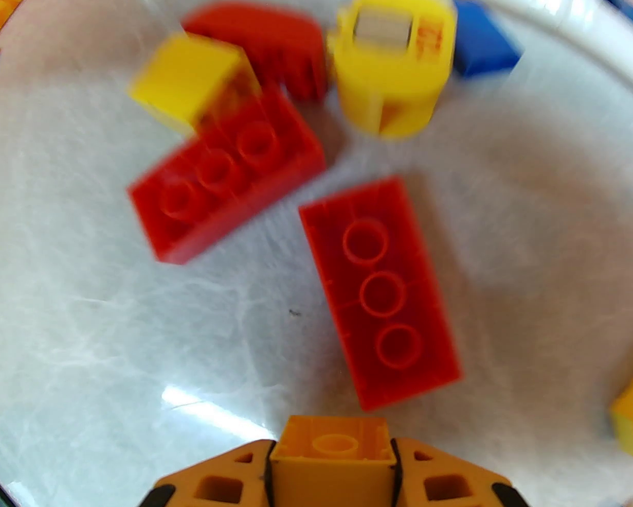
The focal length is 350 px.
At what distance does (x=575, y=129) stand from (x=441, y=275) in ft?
0.333

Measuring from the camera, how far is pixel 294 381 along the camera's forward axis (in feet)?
0.389

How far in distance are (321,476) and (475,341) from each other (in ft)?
0.249

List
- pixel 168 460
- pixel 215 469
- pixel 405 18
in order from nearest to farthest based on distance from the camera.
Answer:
1. pixel 215 469
2. pixel 405 18
3. pixel 168 460

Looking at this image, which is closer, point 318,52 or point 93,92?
point 318,52

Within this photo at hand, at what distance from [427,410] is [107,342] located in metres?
0.136

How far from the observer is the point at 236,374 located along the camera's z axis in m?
0.121

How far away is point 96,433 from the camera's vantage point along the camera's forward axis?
0.125 meters

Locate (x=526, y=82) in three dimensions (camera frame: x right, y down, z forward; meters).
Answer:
(0.097, -0.082, 0.121)

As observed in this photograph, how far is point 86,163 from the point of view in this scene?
5.48 inches

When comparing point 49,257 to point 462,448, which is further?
point 49,257

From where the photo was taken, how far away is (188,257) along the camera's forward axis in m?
0.117

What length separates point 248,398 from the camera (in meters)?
0.120

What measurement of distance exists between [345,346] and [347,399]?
0.108 ft

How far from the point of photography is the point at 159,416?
122 millimetres

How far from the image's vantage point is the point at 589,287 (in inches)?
4.32

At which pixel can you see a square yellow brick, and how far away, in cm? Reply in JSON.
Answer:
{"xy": [331, 477], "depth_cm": 6.8}

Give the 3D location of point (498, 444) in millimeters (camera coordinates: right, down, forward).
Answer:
(73, 75, 107)
